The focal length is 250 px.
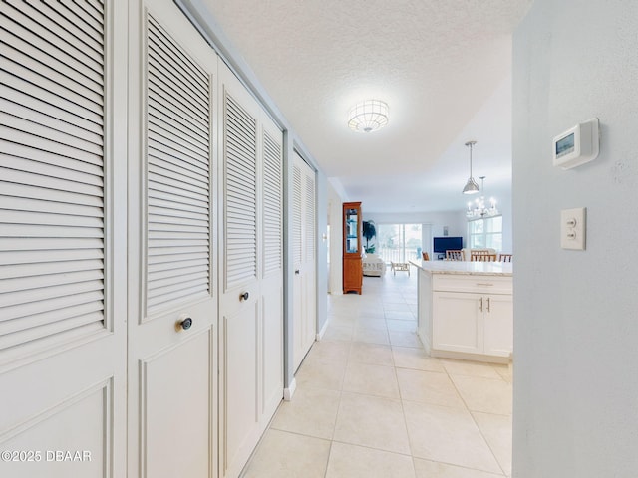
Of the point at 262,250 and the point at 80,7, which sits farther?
the point at 262,250

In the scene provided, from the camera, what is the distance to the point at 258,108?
1.57 metres

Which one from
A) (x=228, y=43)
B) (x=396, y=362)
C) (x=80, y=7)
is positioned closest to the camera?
(x=80, y=7)

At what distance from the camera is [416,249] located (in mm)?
11398

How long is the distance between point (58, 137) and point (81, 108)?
103mm

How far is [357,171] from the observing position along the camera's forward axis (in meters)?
3.53

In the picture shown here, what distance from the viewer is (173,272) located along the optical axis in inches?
35.3

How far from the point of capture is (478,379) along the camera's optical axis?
2.29 metres

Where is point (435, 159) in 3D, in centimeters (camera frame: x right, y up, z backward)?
(138, 94, -297)

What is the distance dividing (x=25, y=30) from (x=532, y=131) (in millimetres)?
1553

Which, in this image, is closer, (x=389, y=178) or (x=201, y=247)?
(x=201, y=247)

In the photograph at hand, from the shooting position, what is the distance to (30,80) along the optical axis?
517 millimetres

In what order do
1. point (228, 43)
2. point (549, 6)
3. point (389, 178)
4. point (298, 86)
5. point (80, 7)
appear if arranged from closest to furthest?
point (80, 7) → point (549, 6) → point (228, 43) → point (298, 86) → point (389, 178)

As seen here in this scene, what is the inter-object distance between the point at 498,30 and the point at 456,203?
8.38 m

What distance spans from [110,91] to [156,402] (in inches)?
36.9

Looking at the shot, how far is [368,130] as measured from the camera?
1.86 meters

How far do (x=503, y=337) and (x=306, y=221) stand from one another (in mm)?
2303

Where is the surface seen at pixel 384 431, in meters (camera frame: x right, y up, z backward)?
(0.44, -1.29, -1.67)

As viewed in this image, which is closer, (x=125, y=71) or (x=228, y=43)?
(x=125, y=71)

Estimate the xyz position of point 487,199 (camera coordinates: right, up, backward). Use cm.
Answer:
(505, 118, -750)

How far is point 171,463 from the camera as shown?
87 cm

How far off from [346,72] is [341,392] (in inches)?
91.9

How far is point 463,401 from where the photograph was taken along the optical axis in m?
1.99
